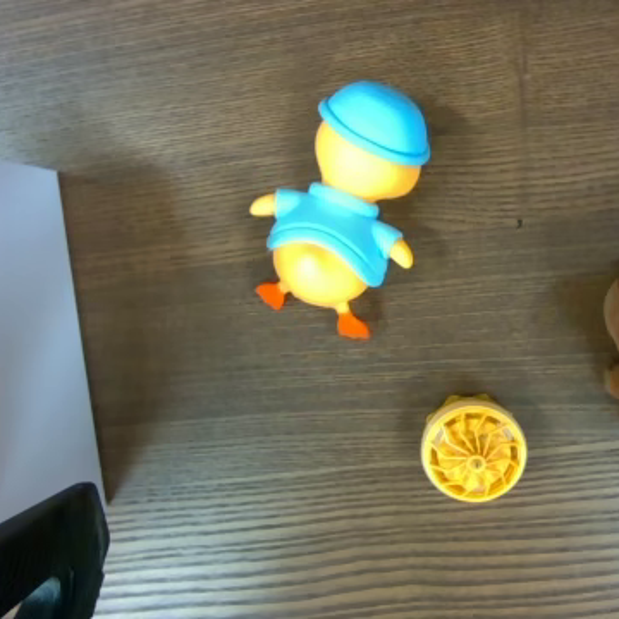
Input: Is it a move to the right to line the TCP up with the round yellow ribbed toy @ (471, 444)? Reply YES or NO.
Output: YES.
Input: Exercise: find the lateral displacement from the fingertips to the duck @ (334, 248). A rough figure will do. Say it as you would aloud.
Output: Left one inch.
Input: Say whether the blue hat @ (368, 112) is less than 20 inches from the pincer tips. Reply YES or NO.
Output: YES.
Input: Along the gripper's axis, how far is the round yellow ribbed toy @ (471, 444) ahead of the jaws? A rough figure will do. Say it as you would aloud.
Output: Six inches.
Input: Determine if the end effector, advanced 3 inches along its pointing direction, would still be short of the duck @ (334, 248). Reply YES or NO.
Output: YES.
